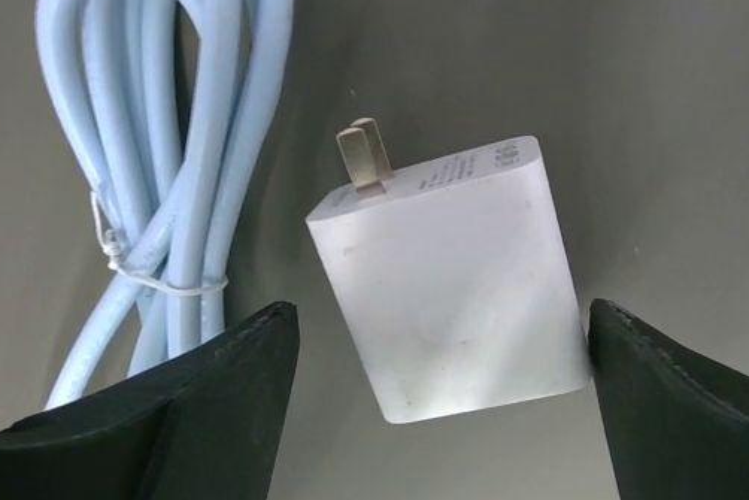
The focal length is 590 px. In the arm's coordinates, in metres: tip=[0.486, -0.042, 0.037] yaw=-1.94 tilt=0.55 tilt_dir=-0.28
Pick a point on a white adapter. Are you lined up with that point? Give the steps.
White adapter: at (440, 252)
Spot straight below the gripper: (441, 314)
Offset right in the image ~ 0.001 m
Offset up in the image ~ 0.024 m
Image right, in the arm's axes = (cos(yaw), sin(yaw)) = (cos(-1.94), sin(-1.94)) = (-0.361, -0.933)
Image up, in the arm's axes = (-sin(yaw), cos(yaw)) = (0.933, -0.361)
Move = offset right * image right + offset up * image up = 0.001 * (-0.361, -0.933) + 0.024 * (0.933, -0.361) = (0.022, -0.010) m
Goal = tip + move = (0.486, -0.042) + (0.022, -0.010) = (0.508, -0.052) m
Distance to move = sqrt(0.022**2 + (-0.010)**2) = 0.024 m
Lined up (within 0.02 m)? 0.024 >= 0.02, so no
